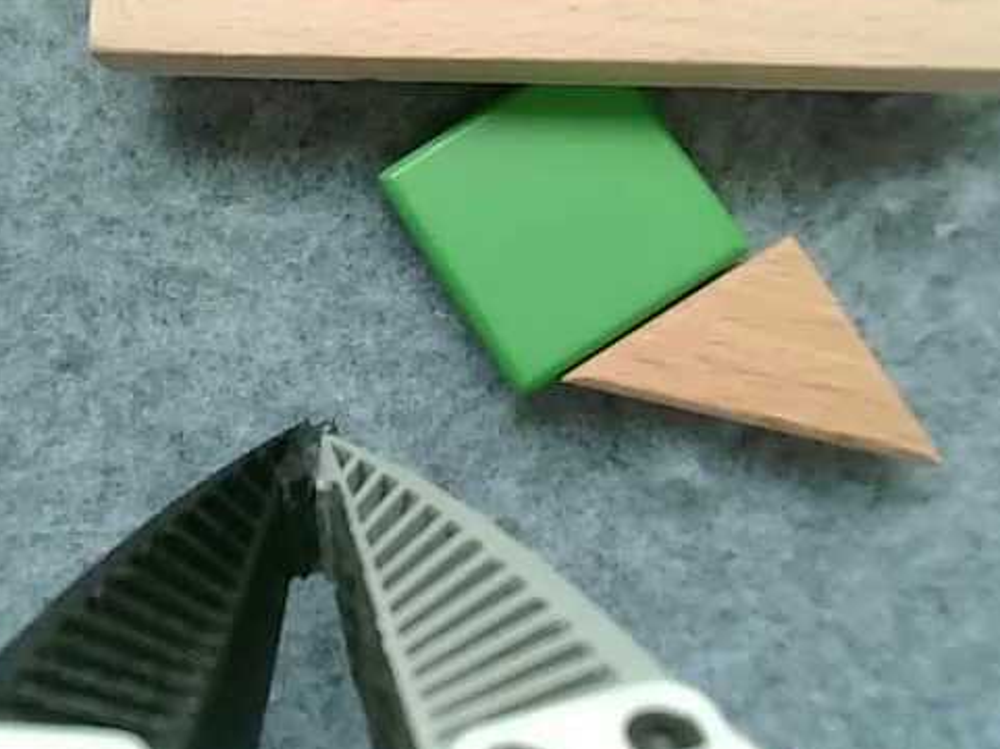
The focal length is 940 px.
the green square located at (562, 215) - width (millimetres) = 35
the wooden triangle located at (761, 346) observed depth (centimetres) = 11.9
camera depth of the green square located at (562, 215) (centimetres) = 12.2
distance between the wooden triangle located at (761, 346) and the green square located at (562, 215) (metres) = 0.030
